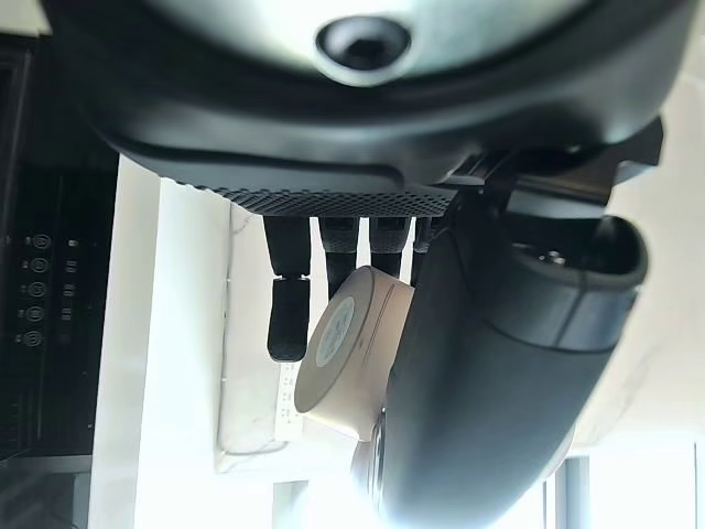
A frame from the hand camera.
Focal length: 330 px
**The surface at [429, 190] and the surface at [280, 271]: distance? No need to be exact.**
86 millimeters

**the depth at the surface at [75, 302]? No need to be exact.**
342 millimeters

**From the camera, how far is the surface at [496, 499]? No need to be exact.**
74 millimeters

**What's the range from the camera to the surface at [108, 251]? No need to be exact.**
347 millimeters

